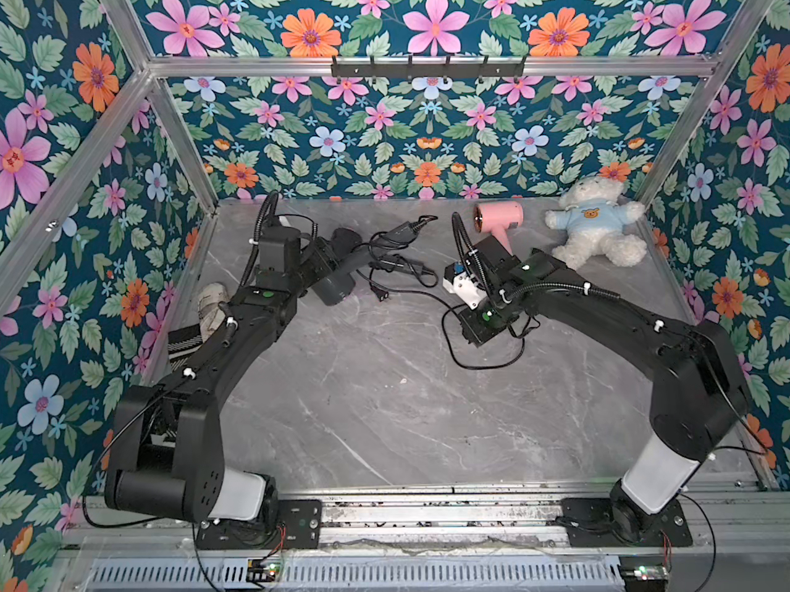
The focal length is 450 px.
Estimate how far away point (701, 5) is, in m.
0.875
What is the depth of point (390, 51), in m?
0.945
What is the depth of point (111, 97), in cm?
86.7
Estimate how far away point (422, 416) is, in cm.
87.3
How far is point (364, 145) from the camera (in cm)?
112.4
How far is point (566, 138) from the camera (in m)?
1.120
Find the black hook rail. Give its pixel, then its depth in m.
(372, 70), 0.934 m
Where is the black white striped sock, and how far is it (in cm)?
(180, 340), 96.2 cm
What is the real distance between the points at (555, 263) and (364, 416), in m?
0.480
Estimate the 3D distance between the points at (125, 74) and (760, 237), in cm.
129.4
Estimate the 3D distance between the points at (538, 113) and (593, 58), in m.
0.163
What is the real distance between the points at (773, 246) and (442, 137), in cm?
70.5
